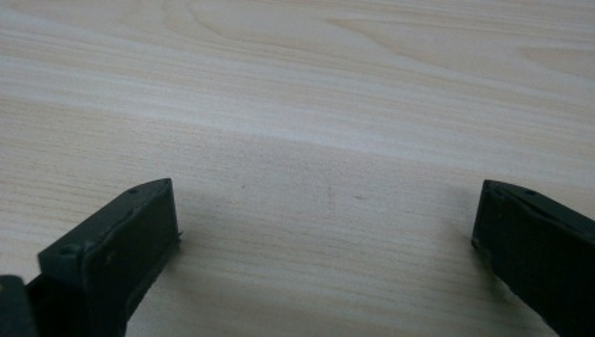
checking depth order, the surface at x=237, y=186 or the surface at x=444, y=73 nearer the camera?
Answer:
the surface at x=237, y=186
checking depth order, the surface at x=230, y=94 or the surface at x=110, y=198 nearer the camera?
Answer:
the surface at x=110, y=198
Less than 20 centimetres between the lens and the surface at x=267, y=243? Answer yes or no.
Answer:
yes
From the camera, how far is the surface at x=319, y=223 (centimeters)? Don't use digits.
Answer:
ten centimetres
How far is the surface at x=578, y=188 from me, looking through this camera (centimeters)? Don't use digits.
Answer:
eleven centimetres
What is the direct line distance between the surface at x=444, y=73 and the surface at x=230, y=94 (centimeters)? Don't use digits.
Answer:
nine centimetres
